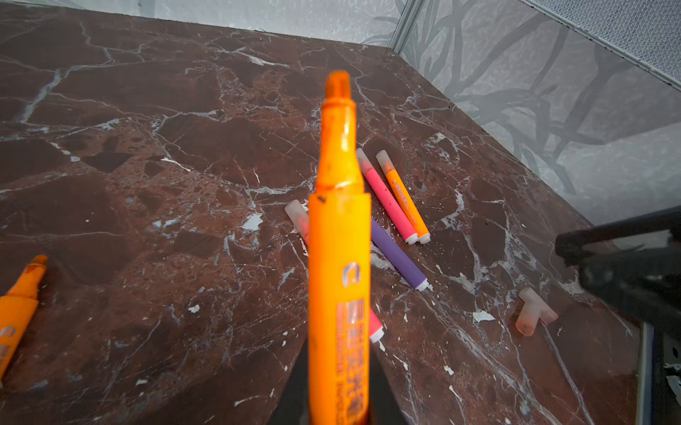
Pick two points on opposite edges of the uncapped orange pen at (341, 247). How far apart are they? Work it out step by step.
Actual span ≈ 1.5 cm
Opposite edges: (308, 247), (370, 247)
Apparent span = 370 - 308 = 62 px
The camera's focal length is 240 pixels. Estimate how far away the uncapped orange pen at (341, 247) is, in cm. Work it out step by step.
Depth = focal length * actual span / apparent span = 240 * 1.5 / 62 = 5.8 cm
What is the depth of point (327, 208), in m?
0.052
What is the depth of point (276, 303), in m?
0.184
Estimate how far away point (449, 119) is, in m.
0.512
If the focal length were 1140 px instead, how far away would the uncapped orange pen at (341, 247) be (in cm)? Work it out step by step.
Depth = focal length * actual span / apparent span = 1140 * 1.5 / 62 = 27.6 cm
